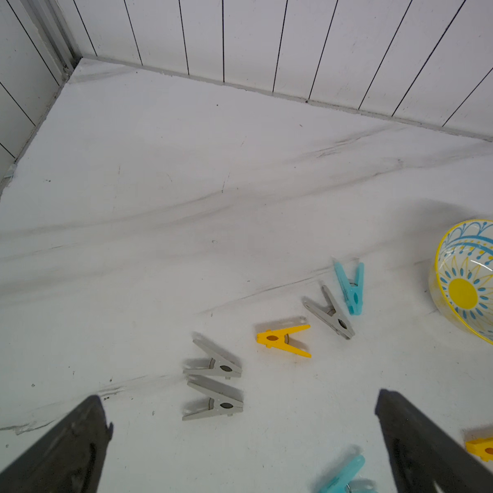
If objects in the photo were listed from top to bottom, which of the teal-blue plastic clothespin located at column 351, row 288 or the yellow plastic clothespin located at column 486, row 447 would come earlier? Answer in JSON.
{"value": "the teal-blue plastic clothespin"}
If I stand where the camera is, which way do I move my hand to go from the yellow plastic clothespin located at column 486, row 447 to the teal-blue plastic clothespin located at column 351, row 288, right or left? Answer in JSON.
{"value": "left"}
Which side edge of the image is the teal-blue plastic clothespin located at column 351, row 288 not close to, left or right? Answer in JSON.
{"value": "left"}
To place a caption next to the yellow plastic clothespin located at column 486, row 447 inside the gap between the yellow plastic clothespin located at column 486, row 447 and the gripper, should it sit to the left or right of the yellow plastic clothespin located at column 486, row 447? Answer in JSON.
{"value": "left"}
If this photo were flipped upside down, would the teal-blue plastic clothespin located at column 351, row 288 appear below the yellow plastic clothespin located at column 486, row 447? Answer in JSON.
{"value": "yes"}
